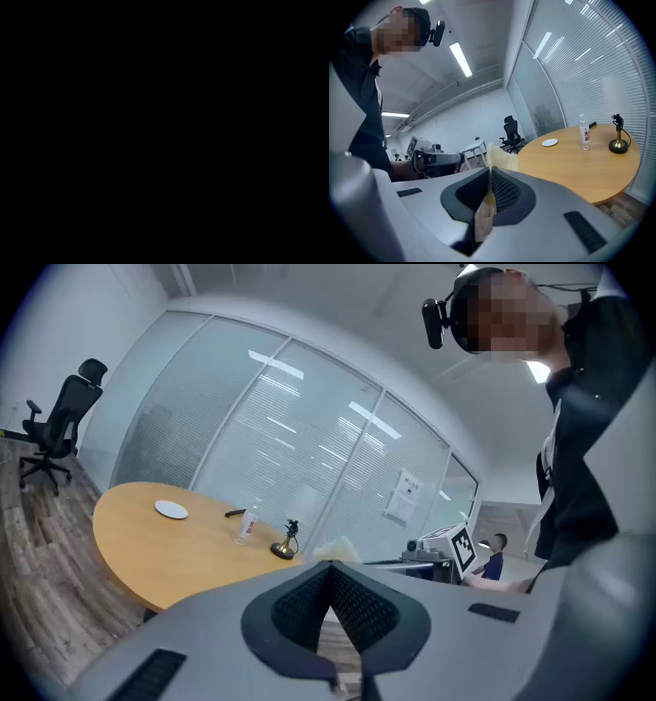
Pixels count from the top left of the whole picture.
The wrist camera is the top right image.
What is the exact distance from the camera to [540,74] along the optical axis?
104.1 centimetres

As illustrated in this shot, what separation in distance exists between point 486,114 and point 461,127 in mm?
1355

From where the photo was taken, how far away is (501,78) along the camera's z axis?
272.3cm

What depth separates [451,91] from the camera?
310.5cm

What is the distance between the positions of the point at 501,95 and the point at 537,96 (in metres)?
2.039

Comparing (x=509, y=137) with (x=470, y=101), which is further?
(x=470, y=101)

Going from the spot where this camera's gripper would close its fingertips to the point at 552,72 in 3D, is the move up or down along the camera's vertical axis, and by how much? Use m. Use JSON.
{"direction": "up", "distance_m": 0.871}

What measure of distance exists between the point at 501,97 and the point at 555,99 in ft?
8.259

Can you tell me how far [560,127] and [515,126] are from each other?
1354mm

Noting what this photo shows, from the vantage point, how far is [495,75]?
114.96 inches

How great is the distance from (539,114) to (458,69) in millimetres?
3256

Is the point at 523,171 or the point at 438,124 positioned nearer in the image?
the point at 523,171

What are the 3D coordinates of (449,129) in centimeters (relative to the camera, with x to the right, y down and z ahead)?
(-213.3, -2.0, 352.5)

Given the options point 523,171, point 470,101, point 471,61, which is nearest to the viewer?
point 523,171

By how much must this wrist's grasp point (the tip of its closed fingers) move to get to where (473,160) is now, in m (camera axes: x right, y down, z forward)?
(-0.851, 1.295, 3.081)

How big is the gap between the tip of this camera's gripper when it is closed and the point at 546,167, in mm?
469

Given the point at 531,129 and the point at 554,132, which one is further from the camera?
the point at 531,129

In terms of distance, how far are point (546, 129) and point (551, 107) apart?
556 millimetres

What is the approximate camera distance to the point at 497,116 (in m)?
3.296

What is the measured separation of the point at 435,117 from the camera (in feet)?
11.667

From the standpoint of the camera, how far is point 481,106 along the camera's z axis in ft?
10.896

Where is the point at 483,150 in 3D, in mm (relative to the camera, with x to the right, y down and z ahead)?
(-400, 874, 3200)

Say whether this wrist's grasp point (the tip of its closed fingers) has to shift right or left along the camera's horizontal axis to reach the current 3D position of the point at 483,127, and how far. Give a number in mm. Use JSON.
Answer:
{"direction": "left", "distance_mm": 410}

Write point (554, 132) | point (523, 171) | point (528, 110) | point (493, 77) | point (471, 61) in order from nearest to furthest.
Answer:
point (523, 171), point (554, 132), point (528, 110), point (471, 61), point (493, 77)

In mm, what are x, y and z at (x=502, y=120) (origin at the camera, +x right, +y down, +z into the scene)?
(432, -438, 3289)

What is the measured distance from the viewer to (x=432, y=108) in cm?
323.4

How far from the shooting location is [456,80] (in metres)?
2.951
